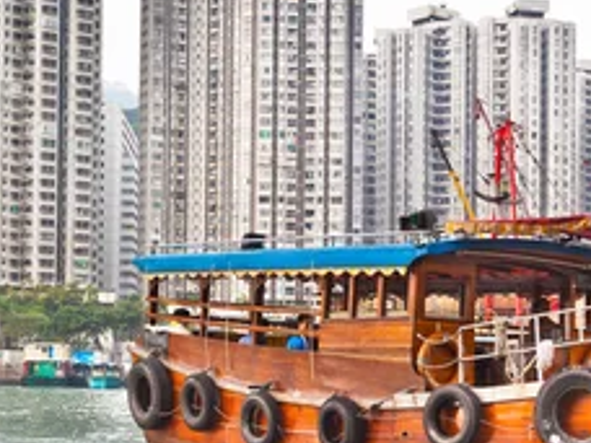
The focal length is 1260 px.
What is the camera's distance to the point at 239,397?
14815mm

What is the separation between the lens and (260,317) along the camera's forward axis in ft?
49.7

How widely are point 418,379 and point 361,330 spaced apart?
0.91 metres

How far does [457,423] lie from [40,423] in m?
24.4

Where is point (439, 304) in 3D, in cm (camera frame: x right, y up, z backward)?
(161, -93, -1404)

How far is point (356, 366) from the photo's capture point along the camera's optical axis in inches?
546

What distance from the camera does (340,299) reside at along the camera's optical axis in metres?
14.8

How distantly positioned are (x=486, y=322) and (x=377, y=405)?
1522 mm

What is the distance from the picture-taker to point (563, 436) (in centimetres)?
1172

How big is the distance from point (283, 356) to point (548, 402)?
3780mm

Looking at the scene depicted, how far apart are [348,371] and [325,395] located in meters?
0.38

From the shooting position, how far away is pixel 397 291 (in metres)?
14.3

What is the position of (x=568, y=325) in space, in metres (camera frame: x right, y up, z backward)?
(3.15, -1.20, -14.40)

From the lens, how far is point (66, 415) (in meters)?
41.0

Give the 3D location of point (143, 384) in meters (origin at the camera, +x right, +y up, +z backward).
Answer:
(-1.96, -2.12, -16.32)

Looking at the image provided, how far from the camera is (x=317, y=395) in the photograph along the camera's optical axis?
14067 millimetres

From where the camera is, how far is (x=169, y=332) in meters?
16.7
